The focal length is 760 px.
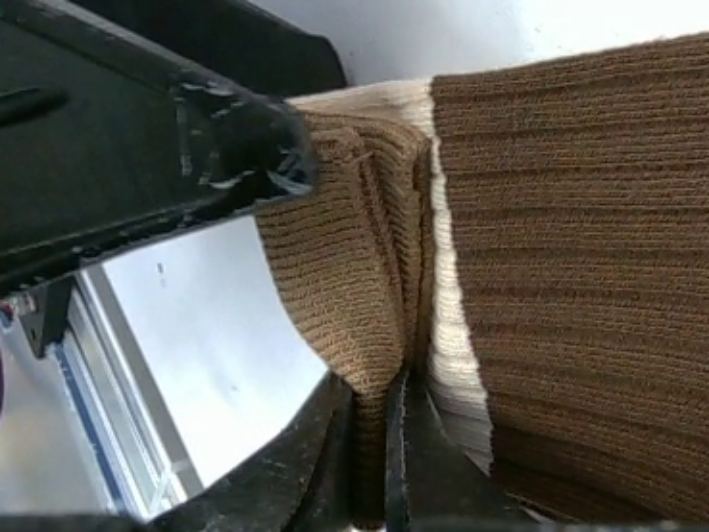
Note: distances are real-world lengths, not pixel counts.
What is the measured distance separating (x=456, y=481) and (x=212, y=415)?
0.17m

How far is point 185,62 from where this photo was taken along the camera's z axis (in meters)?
0.11

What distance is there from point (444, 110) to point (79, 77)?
0.06m

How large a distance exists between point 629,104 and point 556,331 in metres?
0.04

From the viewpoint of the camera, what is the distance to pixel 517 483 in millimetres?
127

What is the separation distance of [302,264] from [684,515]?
0.07 metres

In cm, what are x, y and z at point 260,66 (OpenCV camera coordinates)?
(-1.8, -4.0, 15.2)

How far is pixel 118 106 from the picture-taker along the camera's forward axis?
0.346ft

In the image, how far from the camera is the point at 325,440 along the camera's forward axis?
102 millimetres

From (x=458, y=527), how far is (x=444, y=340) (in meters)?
0.10

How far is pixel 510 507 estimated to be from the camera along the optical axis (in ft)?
0.26

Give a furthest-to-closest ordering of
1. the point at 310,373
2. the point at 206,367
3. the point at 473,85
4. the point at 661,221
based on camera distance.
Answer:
the point at 206,367
the point at 310,373
the point at 473,85
the point at 661,221

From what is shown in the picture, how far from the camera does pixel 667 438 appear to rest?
104 millimetres

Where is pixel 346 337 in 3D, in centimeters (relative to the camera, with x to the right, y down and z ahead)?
(-0.1, 1.3, 13.3)

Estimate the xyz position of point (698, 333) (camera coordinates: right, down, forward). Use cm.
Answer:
(4.7, 0.9, 9.9)

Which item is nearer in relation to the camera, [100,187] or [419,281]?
[100,187]

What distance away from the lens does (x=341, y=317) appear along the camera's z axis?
0.439ft

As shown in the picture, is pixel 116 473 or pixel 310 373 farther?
pixel 116 473

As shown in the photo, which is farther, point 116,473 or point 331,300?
point 116,473

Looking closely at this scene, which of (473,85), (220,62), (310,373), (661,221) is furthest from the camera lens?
(310,373)

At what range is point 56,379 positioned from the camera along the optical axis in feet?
1.24

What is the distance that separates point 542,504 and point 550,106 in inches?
2.55

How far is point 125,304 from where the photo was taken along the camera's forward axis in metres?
0.29
